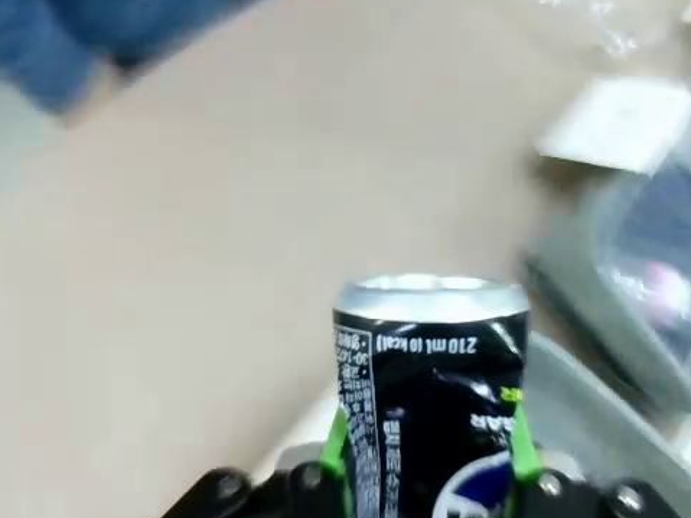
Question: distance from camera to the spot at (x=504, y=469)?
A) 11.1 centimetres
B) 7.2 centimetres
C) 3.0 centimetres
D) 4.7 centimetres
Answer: A

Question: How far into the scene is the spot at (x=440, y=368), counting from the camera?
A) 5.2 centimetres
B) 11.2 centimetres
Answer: B

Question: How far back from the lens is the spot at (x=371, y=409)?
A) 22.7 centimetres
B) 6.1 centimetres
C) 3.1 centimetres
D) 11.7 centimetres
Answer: D

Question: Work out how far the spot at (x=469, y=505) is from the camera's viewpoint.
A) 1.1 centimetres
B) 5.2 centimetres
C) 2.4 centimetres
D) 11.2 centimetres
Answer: D

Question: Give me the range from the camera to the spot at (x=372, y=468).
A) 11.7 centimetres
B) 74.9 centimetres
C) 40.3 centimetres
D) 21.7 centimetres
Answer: A

